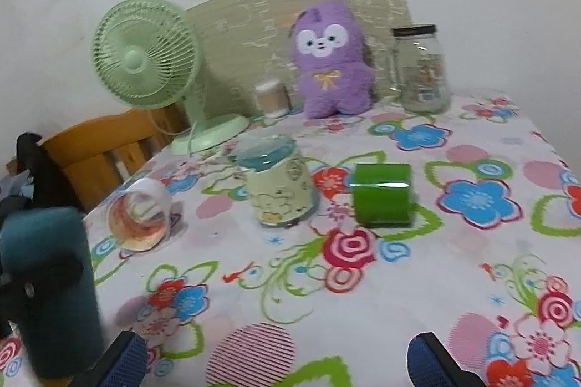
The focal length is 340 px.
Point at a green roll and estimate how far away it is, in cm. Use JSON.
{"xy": [382, 188], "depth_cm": 25.6}
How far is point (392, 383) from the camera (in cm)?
16.9
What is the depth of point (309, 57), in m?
0.54
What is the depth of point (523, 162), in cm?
29.9
